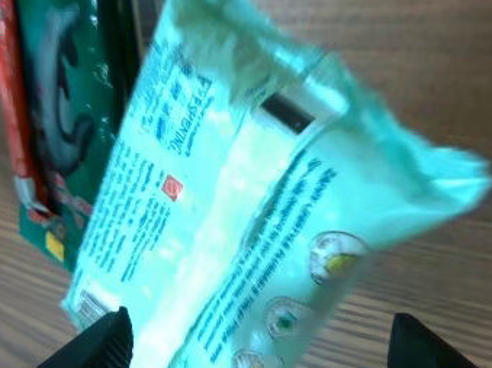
Question: How deep is the packet near column 272, row 178 relative to the fingertips, in the gripper's pointing direction?
Answer: 1.2 cm

Question: What horizontal-and-vertical displacement aligns the gripper with the packet near column 272, row 178?
Answer: Right 0.3 cm / up 2.9 cm

